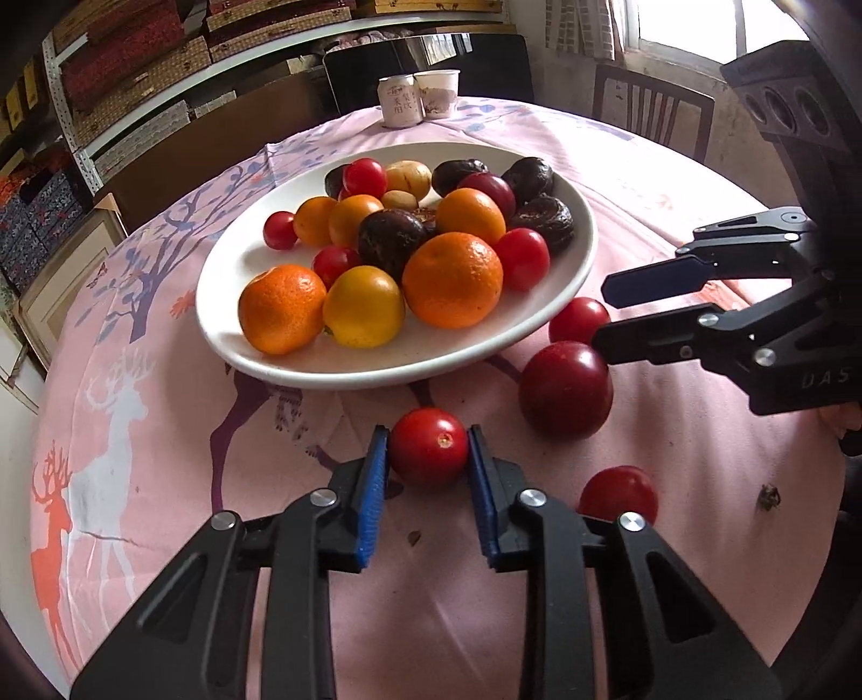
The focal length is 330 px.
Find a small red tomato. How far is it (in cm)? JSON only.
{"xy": [426, 450], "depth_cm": 10.5}
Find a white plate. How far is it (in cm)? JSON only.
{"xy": [222, 273], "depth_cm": 18.8}
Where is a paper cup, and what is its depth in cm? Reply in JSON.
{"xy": [438, 86], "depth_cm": 39.5}
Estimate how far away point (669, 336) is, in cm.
9.4
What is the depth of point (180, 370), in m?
0.179
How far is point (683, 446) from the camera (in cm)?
10.9
